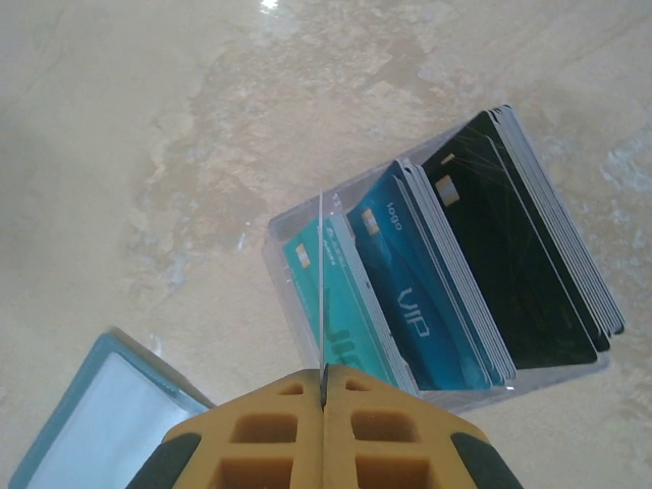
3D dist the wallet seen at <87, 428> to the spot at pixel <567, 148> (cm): 31
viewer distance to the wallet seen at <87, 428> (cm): 23
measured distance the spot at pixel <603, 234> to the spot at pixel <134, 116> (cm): 28
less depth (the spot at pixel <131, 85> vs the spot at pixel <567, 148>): spot at pixel <567, 148>
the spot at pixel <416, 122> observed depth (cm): 23
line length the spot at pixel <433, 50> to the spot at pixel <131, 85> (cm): 19
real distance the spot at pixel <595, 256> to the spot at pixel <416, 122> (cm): 12
